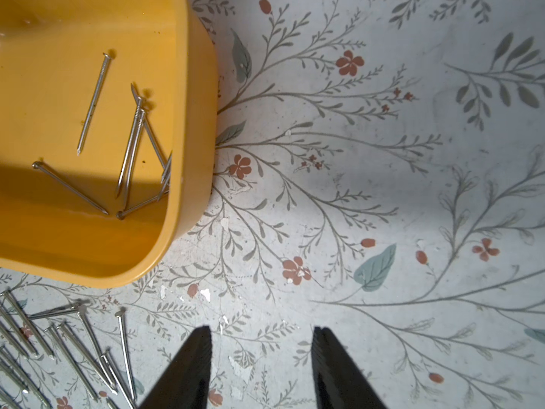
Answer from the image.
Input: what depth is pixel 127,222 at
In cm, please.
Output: 19.3 centimeters
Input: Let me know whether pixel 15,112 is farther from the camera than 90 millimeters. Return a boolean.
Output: true
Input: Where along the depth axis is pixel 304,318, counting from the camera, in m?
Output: 0.179 meters
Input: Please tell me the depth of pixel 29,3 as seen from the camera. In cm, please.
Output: 17.2 centimeters
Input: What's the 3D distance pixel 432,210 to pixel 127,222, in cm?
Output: 21.1 centimeters
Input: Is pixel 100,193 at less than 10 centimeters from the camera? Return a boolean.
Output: false
